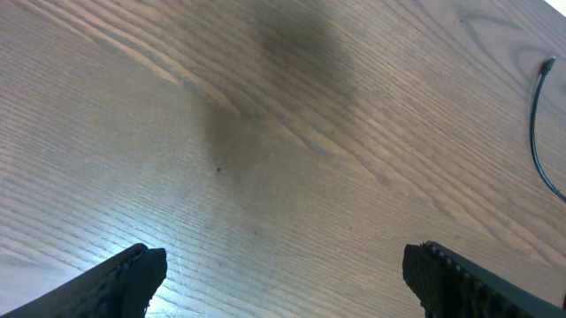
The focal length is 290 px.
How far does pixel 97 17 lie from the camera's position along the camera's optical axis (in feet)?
0.81

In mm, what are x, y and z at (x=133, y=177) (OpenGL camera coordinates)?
(-131, -16, -247)

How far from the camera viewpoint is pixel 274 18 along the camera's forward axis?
29.3cm

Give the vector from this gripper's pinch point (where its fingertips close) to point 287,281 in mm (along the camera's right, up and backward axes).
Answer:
(4, -85, -183)

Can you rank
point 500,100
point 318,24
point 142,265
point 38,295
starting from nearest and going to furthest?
point 142,265 → point 38,295 → point 318,24 → point 500,100

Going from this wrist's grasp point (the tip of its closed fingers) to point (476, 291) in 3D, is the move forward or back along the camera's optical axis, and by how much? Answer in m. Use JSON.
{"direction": "back", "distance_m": 0.028}

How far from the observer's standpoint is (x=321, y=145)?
0.30m

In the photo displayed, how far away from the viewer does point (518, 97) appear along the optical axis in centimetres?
38.1

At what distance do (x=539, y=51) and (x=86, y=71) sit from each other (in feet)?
1.82

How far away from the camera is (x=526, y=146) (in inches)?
14.94

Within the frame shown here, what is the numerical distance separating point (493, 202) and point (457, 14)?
243mm

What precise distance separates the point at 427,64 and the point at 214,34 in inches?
9.79

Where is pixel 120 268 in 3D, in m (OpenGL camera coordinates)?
(-0.044, -0.029, -0.076)

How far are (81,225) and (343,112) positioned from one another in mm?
263

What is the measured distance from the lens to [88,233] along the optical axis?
0.771 feet

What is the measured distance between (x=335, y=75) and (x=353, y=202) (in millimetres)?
137

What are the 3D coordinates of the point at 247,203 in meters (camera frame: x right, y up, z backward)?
(-0.036, -0.042, -0.272)

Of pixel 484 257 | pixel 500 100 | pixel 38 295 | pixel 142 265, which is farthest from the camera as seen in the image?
pixel 500 100

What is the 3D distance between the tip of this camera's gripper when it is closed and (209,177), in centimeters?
18.3

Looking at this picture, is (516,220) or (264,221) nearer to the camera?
(264,221)

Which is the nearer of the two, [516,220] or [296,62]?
[296,62]

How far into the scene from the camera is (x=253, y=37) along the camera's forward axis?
28.5 centimetres

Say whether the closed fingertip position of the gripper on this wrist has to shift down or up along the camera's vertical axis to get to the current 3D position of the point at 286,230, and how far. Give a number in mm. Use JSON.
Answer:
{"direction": "down", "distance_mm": 36}

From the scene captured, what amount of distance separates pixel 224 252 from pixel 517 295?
0.23m

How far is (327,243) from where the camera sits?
0.29 metres

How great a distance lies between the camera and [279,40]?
292 millimetres

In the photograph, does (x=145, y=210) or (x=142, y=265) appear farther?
(x=145, y=210)
